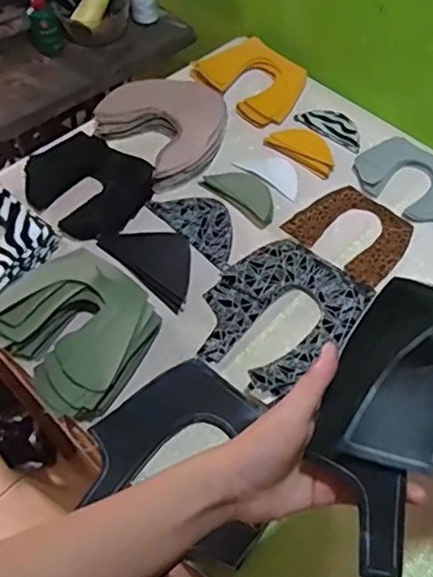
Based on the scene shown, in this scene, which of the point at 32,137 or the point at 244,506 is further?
the point at 32,137

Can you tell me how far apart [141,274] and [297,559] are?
360 mm

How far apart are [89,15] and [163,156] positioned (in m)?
0.334

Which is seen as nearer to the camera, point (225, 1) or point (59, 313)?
point (59, 313)

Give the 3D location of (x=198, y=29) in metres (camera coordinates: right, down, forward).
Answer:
(-0.032, -0.471, 1.060)

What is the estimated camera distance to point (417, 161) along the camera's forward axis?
32.01 inches

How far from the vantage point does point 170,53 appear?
1031mm

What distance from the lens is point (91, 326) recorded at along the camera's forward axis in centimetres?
67.5

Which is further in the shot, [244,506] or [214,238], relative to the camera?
[214,238]

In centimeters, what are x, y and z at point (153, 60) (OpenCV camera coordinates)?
(-10.7, -39.4, 102.0)

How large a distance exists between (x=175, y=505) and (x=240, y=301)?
0.352 m

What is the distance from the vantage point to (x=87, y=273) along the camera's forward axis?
2.322 feet

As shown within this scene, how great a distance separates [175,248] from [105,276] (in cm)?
10.7

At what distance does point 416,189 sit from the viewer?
0.785 m

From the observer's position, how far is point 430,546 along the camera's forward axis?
564 mm

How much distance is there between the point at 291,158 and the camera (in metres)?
0.838

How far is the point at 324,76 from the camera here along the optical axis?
3.008 feet

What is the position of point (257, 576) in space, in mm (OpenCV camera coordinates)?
(39, 255, 571)

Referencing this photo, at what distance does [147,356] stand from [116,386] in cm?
4.9

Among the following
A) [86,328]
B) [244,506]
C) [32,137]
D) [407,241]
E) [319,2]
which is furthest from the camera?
[32,137]

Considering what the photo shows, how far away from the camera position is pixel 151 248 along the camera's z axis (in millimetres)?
774

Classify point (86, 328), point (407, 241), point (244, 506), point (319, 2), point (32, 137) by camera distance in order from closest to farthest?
point (244, 506) → point (86, 328) → point (407, 241) → point (319, 2) → point (32, 137)

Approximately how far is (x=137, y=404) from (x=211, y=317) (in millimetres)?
125
